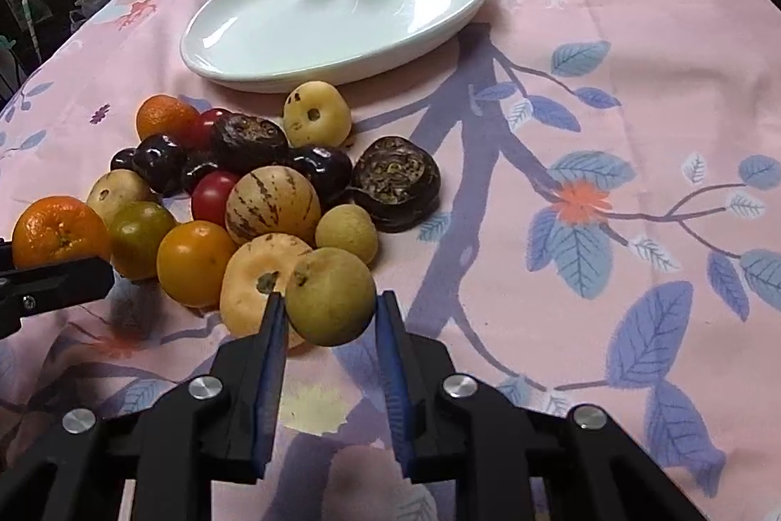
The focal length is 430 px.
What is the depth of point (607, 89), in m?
0.206
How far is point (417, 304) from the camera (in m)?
0.167
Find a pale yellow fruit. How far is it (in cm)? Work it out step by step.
Location: (318, 115)
Endpoints: (283, 113), (350, 113)
Apparent span = 350 - 283 = 67 px
True span ≈ 3.5 cm
Distance = focal length · true span / apparent span = 430 · 3.5 / 67 = 22.5 cm
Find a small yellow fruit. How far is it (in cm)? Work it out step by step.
Location: (330, 293)
Endpoints: (330, 248), (330, 346)
Apparent span = 346 - 248 = 98 px
True span ≈ 2.8 cm
Distance = focal length · true span / apparent span = 430 · 2.8 / 98 = 12.3 cm
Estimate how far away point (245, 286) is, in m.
0.163
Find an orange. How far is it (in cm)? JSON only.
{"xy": [56, 227], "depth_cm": 15.0}
